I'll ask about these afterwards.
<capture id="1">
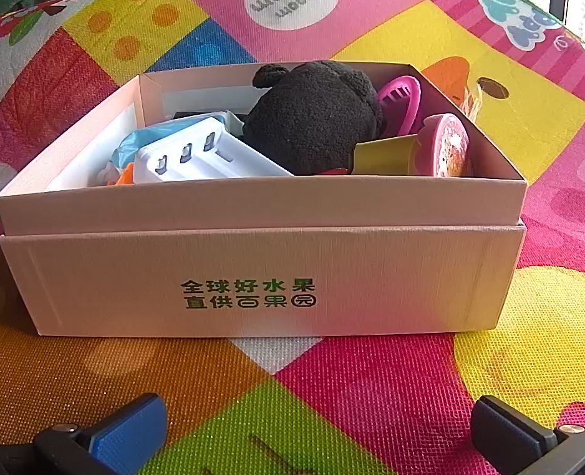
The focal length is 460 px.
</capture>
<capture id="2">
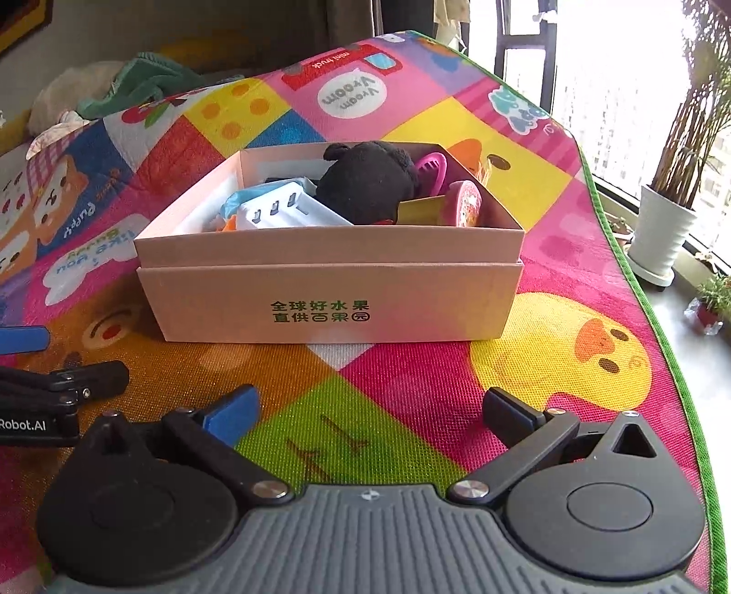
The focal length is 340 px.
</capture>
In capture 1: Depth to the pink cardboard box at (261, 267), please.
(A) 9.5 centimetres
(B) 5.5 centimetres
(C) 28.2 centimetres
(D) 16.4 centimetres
D
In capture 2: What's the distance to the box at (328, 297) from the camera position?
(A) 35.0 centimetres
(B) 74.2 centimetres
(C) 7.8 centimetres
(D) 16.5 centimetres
D
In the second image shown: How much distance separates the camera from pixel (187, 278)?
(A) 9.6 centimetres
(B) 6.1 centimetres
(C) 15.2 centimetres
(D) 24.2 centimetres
C
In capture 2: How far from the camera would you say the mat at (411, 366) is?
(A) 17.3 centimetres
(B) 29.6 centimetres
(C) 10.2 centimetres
A
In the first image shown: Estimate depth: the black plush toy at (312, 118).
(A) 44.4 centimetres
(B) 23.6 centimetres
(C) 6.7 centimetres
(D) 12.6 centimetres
B
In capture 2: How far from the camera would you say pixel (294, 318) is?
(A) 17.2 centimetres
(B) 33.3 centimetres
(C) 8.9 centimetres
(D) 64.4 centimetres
A
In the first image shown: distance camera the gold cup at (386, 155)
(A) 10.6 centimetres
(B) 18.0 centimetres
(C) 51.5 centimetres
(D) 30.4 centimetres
B
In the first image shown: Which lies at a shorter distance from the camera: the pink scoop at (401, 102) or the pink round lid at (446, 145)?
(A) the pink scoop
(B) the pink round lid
B
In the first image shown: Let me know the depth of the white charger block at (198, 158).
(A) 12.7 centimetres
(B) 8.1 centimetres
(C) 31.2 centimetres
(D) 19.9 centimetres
D
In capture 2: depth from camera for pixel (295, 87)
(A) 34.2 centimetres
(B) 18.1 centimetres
A
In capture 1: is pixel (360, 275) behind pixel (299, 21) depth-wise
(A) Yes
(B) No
B
